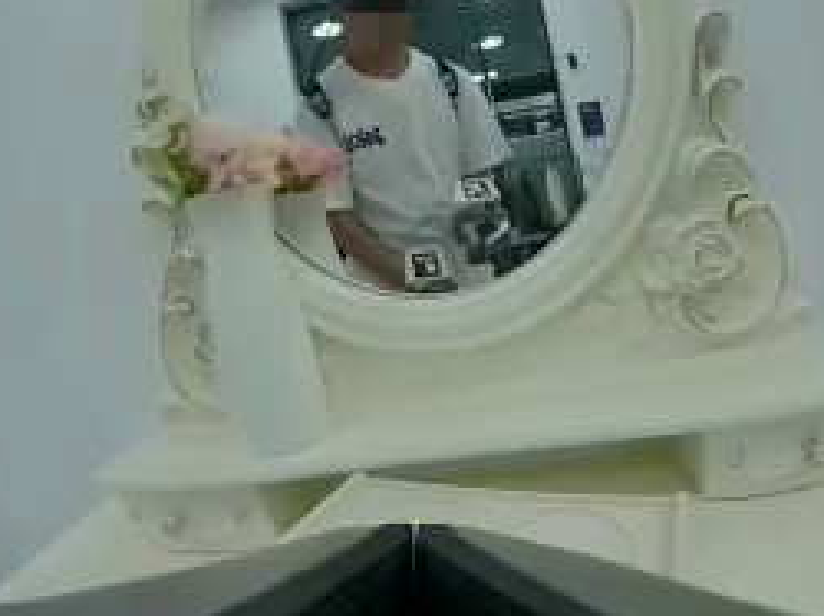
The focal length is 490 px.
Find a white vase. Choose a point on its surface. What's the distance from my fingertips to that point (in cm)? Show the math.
Where the fingertips would meet: at (396, 526), depth ≈ 10.7 cm
White vase: at (268, 373), depth ≈ 41.7 cm
Forward = object depth - fingertip depth = 41.7 - 10.7 = 31.0 cm
Right of the fingertips ≈ -13.1 cm
Down from the fingertips ≈ 1.7 cm
Distance = sqrt(forward^2 + right^2 + down^2) = sqrt(31.0^2 + (-13.1)^2 + 1.7^2) = 33.7 cm
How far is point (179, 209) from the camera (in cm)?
48.5
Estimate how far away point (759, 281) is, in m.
0.420
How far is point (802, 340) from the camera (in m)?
0.409
